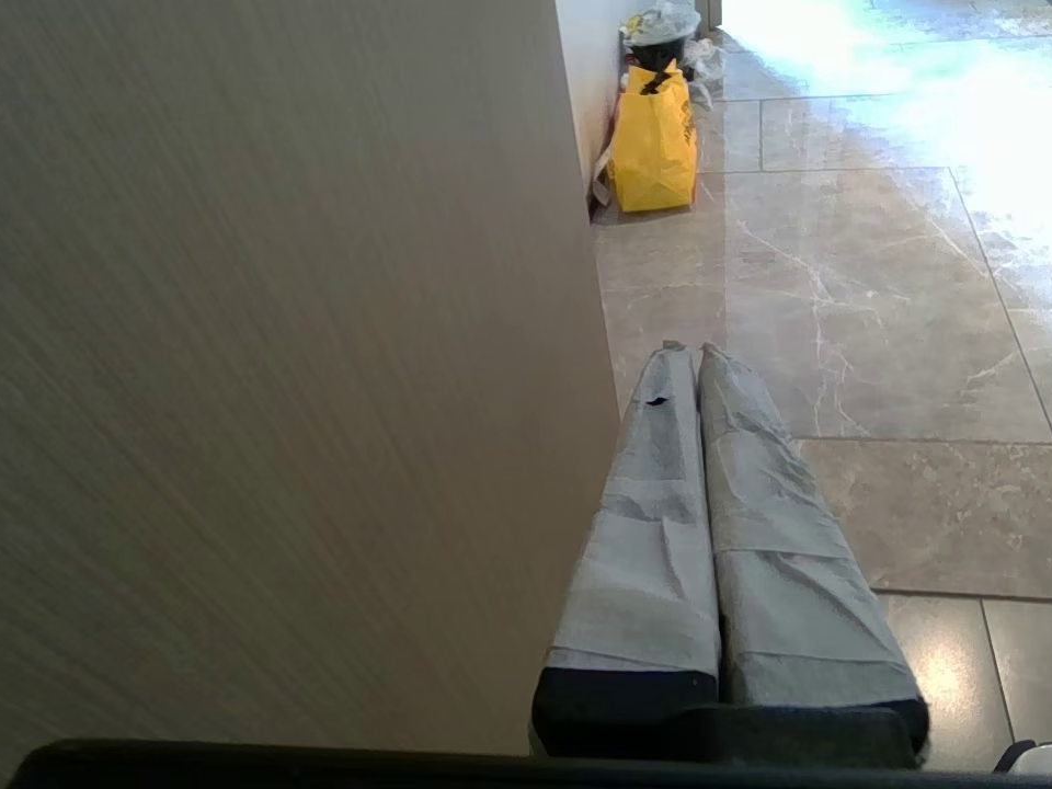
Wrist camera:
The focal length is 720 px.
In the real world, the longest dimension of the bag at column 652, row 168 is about 0.9 feet.
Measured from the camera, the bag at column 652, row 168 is 4.8 feet away.
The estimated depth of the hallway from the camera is 4.4 feet.
